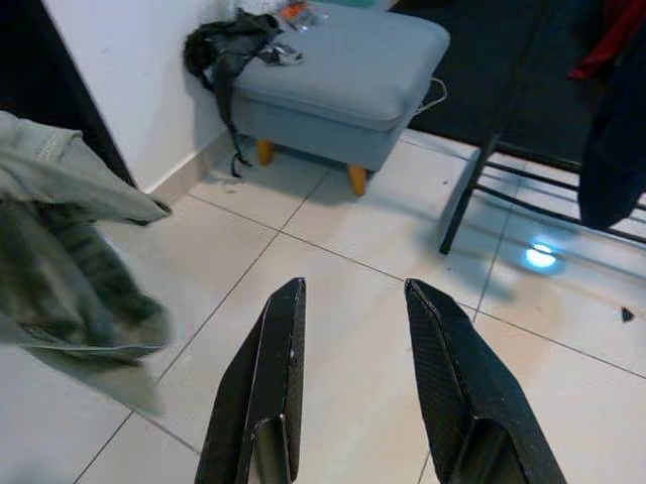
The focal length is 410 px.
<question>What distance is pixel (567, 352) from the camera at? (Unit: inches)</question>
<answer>33.5 inches</answer>
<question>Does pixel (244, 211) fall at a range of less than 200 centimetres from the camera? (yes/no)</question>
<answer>yes</answer>
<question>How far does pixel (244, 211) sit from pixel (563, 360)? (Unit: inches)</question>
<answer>32.9 inches</answer>
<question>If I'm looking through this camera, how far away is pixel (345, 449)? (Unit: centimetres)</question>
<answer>75.1 centimetres</answer>
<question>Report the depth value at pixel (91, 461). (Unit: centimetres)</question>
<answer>74.6 centimetres</answer>
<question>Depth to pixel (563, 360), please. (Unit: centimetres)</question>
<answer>84.0 centimetres</answer>
